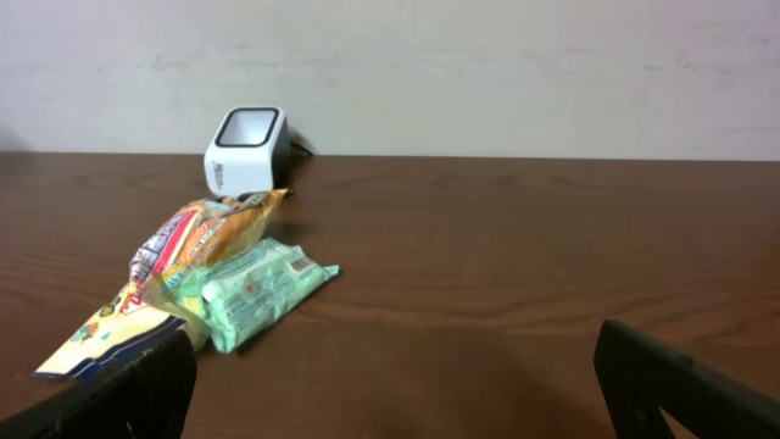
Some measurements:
end effector tip to the packet at (252, 287) distance: 24 cm
